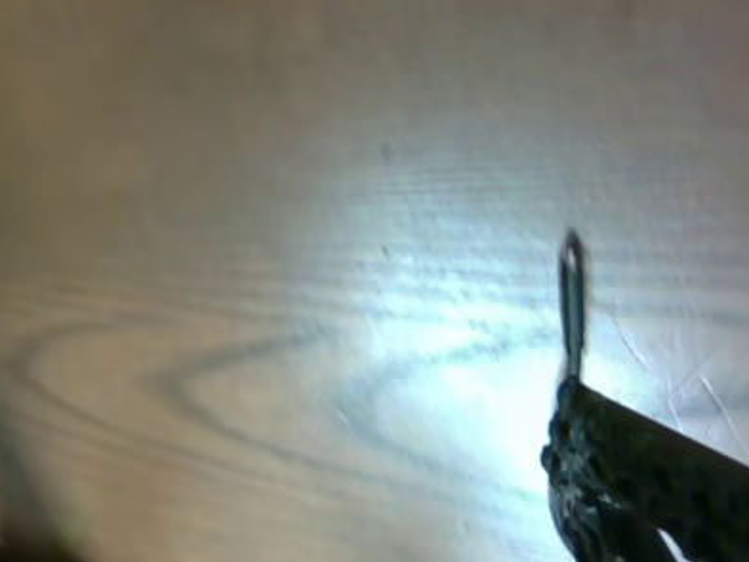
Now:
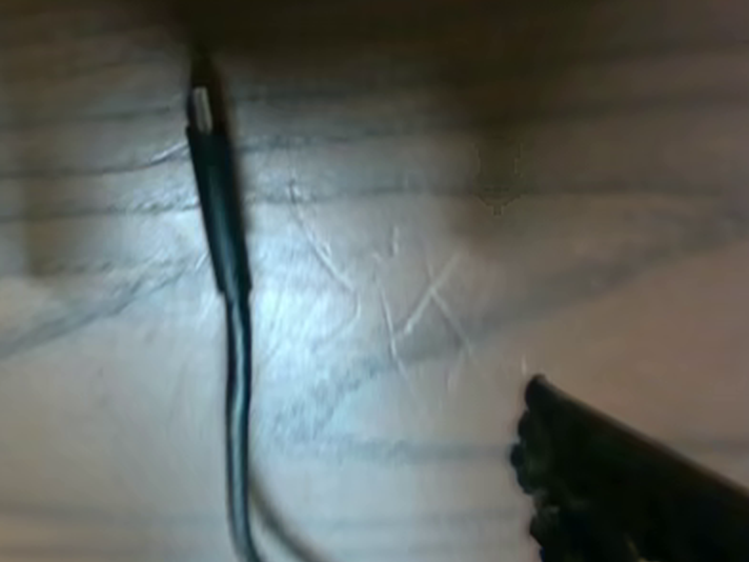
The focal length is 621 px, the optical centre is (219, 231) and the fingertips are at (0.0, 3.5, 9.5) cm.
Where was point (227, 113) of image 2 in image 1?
[585, 265]
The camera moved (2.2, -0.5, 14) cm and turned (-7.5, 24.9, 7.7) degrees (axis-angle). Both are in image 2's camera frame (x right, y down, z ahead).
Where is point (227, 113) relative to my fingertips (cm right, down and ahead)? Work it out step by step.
In image 1: (585, 265)
Lens distortion: small
Without the rotation = (585, 265) rotated by (7.5, -24.9, -7.7) degrees = (277, 157)
Parallax in x = 277 - 227 = 50 px
Pixels from centre = 277 - 219 = 58 px
Depth = (focal length × move right - pixels from centre × move ahead) / parallax = (621 × 2.2 - 58 × 14) / 50 = (1366.2 - 812) / 50 = 554.2 / 50 = 11.1 cm
Right of the camera = (x - centre x) × depth / focal length = (227 - 219) × 11.1 / 621 = 0.1 cm
Down from the camera = (y - centre y) × depth / focal length = (113 - 231) × 11.1 / 621 = -2.1 cm
From the fingertips = (right, down, depth) - fingertips = (0.1, -2.1, 11.1) - (0.0, 3.5, 9.5) = (0.1, -5.6, 1.6) cm
Between the fingers? no
